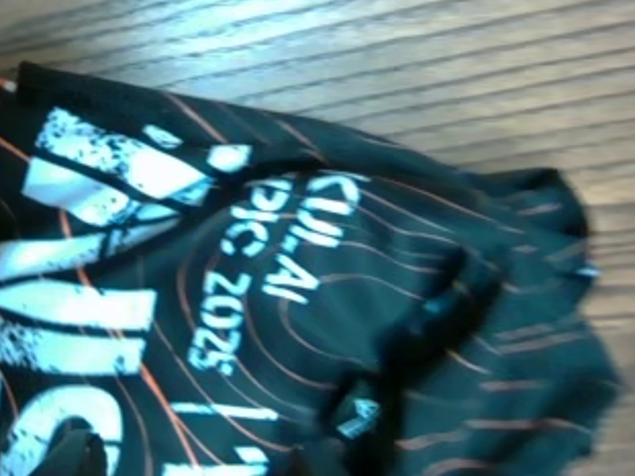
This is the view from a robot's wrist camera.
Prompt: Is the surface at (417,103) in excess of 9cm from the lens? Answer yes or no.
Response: Yes.

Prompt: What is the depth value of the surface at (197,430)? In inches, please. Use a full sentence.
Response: Measured from the camera, the surface at (197,430) is 7.3in away.

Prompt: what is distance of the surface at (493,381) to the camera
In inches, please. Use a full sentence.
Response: The surface at (493,381) appears at a camera distance of 7.9in.

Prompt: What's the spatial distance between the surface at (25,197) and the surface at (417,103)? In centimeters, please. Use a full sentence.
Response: A straight line from the surface at (25,197) to the surface at (417,103) would be 12.1cm long.

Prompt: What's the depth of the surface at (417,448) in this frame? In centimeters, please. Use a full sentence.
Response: Looking through the camera, the surface at (417,448) is about 19.6cm away.

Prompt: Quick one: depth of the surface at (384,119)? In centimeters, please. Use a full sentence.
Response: In camera coordinates, the surface at (384,119) has a depth of 21.1cm.

